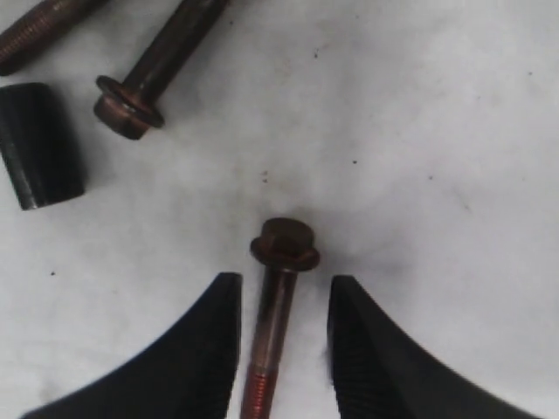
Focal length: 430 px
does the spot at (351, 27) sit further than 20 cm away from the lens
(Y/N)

N.

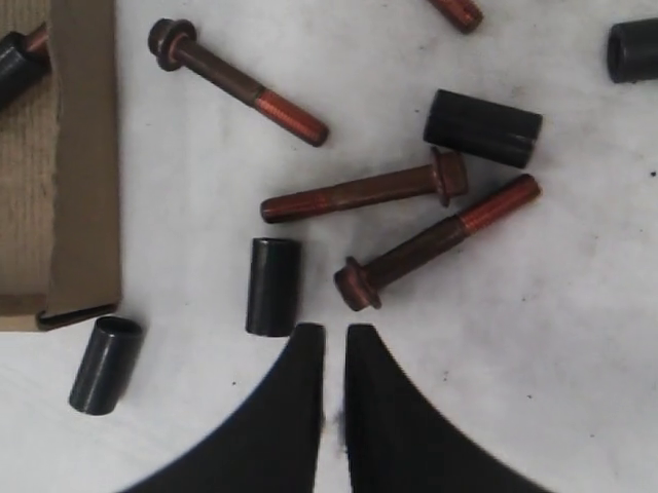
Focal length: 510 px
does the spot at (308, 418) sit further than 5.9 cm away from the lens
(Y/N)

Y.

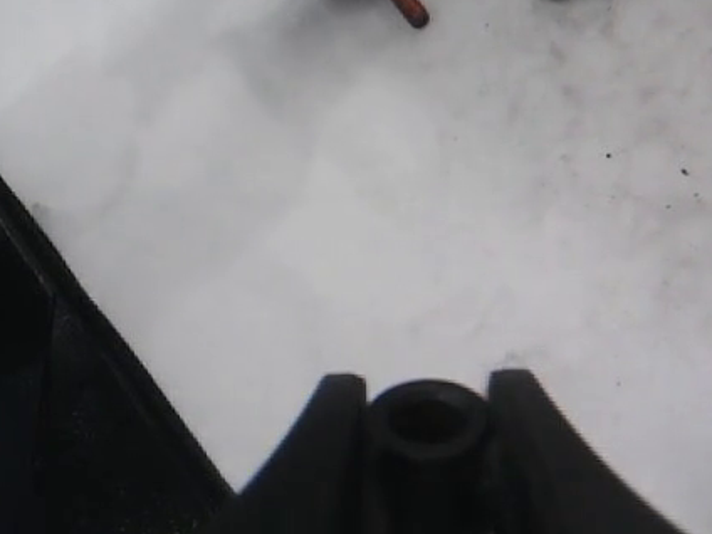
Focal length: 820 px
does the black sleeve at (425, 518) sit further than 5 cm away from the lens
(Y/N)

Y.

